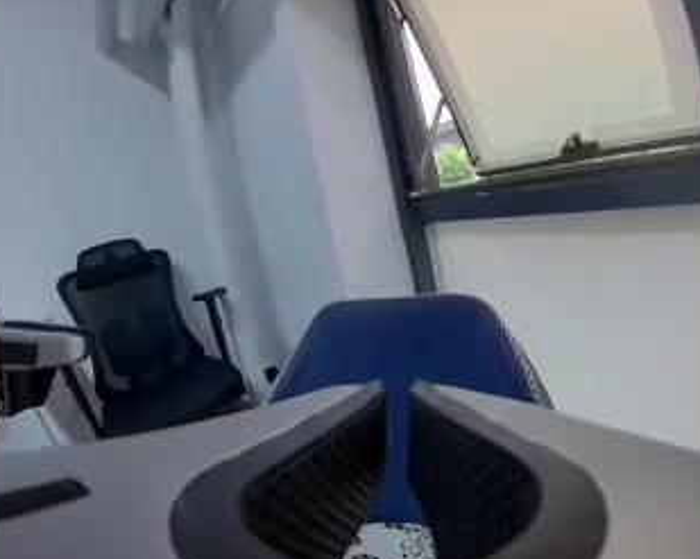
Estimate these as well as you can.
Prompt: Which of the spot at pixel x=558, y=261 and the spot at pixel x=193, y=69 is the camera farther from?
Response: the spot at pixel x=193, y=69

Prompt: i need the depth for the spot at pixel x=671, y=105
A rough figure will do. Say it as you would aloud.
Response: fifty-four centimetres

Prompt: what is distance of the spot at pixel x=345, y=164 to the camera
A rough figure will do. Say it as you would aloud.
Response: ninety-two centimetres

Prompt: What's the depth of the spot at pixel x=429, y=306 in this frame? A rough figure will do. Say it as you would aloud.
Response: forty-six centimetres

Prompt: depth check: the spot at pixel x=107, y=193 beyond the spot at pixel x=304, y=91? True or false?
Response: true

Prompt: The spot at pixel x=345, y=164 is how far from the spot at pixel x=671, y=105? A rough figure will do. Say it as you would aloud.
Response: eighty-nine centimetres

